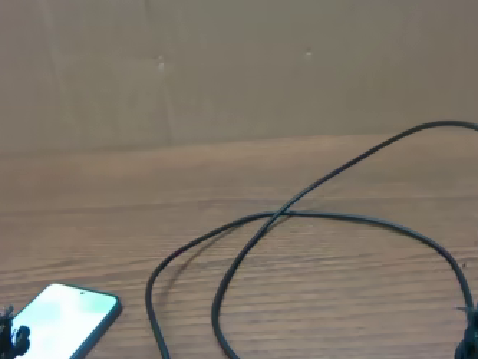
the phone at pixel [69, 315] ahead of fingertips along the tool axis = 205 mm.
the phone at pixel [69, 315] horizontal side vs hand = Left.
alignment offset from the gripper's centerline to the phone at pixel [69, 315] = Left 133 mm / down 186 mm.
